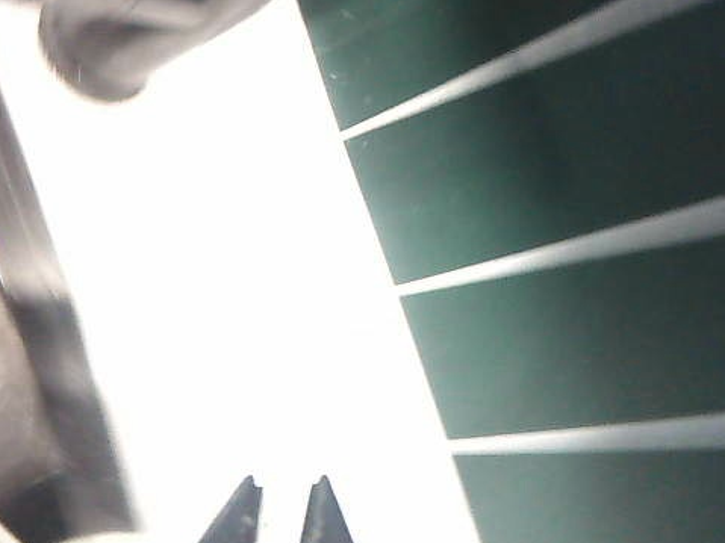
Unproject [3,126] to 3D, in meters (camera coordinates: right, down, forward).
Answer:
(-0.129, -0.052, 0.245)

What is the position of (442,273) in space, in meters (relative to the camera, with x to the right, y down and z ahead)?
(0.036, 0.001, 0.306)

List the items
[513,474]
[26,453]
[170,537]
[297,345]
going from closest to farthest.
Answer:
[26,453] → [170,537] → [513,474] → [297,345]

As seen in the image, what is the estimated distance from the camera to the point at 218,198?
0.33 meters

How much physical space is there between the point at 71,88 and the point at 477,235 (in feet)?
0.58

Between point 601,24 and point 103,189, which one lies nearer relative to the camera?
point 601,24

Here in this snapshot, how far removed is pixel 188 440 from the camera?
0.962ft

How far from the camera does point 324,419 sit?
13.84 inches

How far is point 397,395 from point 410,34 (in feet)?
0.54

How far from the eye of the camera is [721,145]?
24.0cm

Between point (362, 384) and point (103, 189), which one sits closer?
point (103, 189)

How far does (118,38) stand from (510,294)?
18.5cm

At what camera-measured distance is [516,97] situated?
271 mm

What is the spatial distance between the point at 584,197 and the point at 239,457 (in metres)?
0.19

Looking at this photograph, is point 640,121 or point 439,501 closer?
point 640,121

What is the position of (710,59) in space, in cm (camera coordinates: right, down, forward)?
(11.9, -7.3, 23.5)

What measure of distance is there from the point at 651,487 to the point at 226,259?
20.8cm

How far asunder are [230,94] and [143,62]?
0.07 metres

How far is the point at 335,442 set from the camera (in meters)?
0.35

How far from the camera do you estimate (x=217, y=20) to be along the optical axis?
0.802 ft

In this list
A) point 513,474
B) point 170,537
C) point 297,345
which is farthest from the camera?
point 297,345

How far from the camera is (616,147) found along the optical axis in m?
0.26

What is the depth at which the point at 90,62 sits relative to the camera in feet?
0.89
